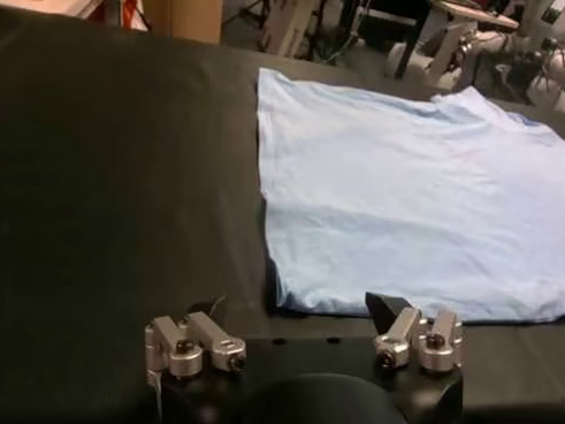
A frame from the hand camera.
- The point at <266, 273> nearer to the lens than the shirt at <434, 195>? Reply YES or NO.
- YES.
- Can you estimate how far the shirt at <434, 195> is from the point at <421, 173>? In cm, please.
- Roughly 4.0 cm.
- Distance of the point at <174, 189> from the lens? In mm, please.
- Roughly 349 mm.
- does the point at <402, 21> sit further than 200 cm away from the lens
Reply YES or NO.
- YES.
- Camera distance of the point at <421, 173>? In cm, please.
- Roughly 45.9 cm.
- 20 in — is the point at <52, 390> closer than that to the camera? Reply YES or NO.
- YES.
